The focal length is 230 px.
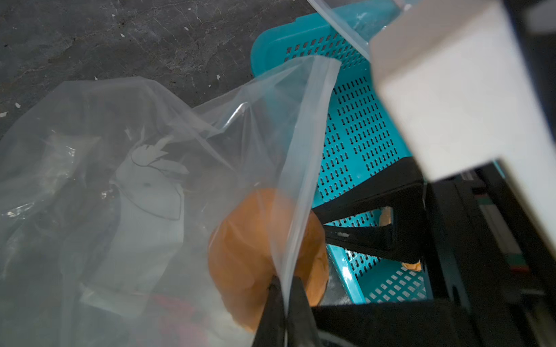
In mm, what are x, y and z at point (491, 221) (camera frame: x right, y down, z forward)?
(76, 16, 77)

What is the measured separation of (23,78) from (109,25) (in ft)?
0.330

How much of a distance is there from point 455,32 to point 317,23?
0.738 feet

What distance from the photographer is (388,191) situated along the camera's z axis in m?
0.110

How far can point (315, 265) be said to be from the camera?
0.099m

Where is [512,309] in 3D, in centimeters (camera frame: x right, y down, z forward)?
(6.6, 3.6, 6.2)

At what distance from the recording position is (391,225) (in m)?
0.133

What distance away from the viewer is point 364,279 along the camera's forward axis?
324 mm

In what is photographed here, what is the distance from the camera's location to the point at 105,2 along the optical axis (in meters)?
0.271

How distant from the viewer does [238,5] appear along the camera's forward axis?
31.6 cm

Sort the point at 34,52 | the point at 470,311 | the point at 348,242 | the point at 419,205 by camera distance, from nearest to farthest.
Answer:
1. the point at 470,311
2. the point at 419,205
3. the point at 348,242
4. the point at 34,52

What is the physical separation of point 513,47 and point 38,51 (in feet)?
1.246

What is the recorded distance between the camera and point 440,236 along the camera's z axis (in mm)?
85

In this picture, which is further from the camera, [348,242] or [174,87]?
[174,87]

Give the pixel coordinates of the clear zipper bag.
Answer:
[104, 182]

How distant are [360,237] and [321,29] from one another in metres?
0.197

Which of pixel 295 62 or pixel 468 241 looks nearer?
pixel 468 241

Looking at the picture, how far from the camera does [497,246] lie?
0.230ft
